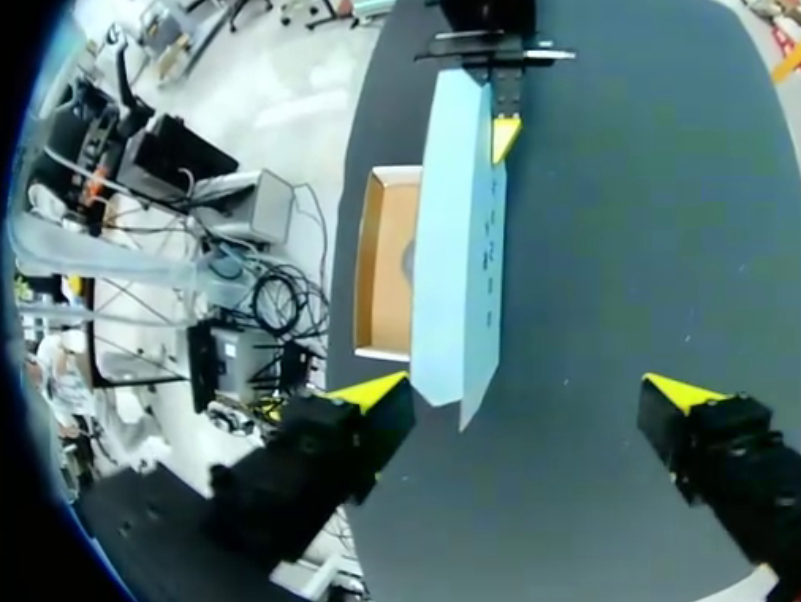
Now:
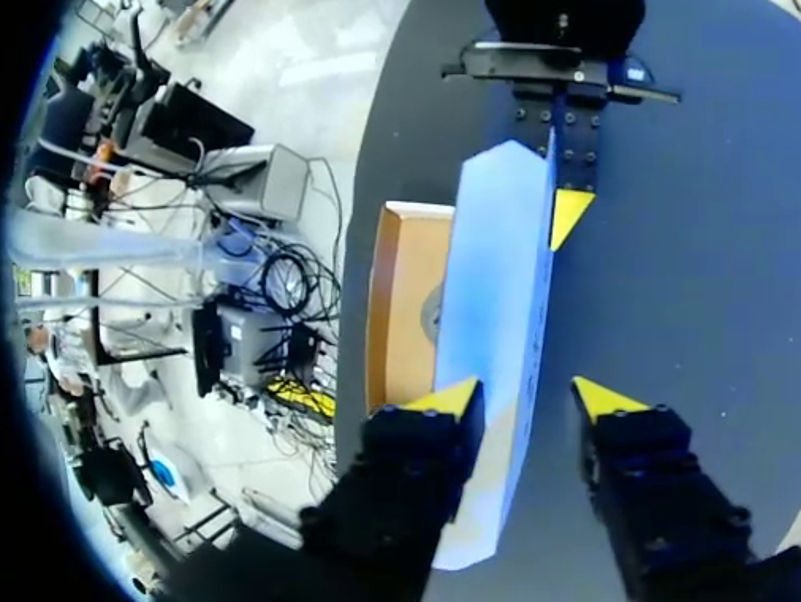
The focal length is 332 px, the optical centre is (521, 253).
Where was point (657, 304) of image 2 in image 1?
[603, 238]
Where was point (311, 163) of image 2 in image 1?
[295, 190]
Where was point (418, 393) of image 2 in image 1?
[397, 335]
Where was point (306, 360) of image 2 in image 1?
[298, 378]
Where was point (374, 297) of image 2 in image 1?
[362, 248]
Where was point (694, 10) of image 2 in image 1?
[619, 9]
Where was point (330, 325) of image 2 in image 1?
[320, 340]
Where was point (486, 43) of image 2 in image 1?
[443, 34]
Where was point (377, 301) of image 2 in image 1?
[364, 253]
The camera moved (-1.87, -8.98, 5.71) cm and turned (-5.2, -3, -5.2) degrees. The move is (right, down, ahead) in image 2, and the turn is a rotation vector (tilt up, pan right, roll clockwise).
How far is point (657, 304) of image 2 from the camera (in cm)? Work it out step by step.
Match in image 1: (603, 238)
Lens distortion: too large to triangulate
Depth: about 30.2 cm
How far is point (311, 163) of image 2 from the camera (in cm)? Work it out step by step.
Match in image 1: (295, 190)
Lens distortion: too large to triangulate
Depth: about 99.4 cm
